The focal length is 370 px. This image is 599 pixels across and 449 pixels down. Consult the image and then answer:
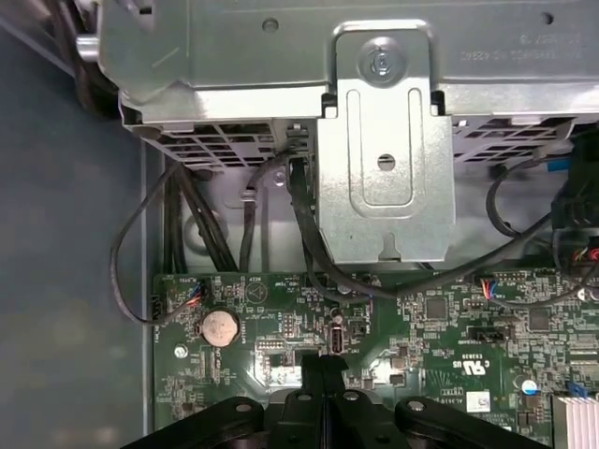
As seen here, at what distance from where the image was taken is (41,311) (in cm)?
12.7

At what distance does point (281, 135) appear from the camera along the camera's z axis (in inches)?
6.23

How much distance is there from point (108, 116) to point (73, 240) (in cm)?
5.8

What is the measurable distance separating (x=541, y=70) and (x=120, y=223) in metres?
0.191

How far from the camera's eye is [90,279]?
15.7 cm

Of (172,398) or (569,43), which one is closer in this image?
(569,43)

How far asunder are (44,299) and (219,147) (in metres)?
0.095

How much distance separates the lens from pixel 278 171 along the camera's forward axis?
225 mm

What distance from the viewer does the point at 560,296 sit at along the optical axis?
207 millimetres

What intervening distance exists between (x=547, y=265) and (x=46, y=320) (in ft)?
0.825

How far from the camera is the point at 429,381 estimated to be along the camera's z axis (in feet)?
0.686

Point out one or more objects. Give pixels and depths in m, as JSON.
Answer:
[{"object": "green motherboard", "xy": [449, 366], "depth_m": 0.209}]

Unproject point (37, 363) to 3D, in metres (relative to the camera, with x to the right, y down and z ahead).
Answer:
(-0.088, 0.046, 0.125)

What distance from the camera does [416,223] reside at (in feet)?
0.430

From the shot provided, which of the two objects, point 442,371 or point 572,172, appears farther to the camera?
point 442,371

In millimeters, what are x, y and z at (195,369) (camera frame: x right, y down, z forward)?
(-59, 81, 212)

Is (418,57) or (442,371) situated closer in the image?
(418,57)

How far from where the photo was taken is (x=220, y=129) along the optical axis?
14.9cm
